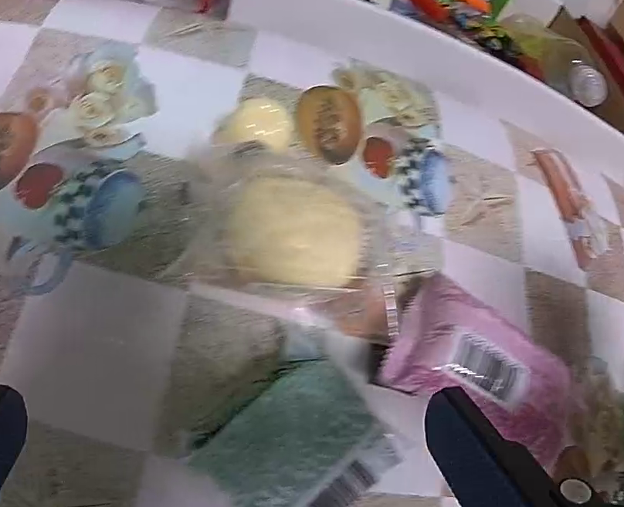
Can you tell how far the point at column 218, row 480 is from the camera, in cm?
13.2 cm

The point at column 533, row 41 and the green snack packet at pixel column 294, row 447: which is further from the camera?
The point at column 533, row 41

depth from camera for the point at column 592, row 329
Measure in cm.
26.6 cm

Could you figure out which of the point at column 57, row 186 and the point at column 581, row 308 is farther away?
The point at column 581, row 308

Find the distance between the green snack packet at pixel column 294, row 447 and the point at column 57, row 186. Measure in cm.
14.8 cm

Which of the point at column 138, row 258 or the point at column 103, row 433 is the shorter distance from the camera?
The point at column 103, row 433

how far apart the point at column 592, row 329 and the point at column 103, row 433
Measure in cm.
28.2 cm

